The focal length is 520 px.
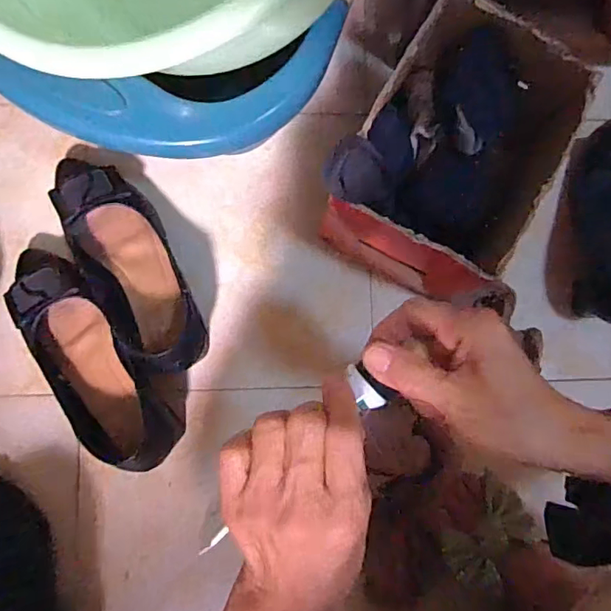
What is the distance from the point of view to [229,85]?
1.340 feet

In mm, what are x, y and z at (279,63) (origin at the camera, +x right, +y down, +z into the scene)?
(-20, -193, 411)

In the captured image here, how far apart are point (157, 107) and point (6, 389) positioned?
32.4cm

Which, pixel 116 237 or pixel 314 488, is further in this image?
pixel 116 237

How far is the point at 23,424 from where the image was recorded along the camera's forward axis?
532 mm

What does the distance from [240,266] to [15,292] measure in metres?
0.212

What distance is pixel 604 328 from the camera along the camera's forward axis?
551 millimetres

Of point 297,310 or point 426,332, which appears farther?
point 297,310

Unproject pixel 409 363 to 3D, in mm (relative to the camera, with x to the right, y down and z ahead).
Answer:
(53, 29, 263)

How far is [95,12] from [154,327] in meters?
0.274

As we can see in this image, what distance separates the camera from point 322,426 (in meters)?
0.246

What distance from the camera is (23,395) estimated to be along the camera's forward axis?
53.5 cm

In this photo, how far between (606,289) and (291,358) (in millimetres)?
344

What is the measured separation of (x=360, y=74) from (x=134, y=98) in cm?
28.6

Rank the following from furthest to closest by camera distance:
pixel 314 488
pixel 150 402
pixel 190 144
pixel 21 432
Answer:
pixel 21 432 > pixel 150 402 > pixel 190 144 > pixel 314 488

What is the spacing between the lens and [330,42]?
0.422 meters

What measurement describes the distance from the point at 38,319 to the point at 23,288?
3.4 cm

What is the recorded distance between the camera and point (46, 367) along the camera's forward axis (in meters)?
0.508

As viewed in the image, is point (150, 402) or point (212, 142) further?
point (150, 402)

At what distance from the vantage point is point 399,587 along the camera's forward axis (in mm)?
486

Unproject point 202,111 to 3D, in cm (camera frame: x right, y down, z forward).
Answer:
(-8.1, -15.5, 41.4)

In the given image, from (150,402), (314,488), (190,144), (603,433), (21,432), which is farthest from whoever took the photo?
(21,432)

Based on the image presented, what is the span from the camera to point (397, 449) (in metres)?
0.495
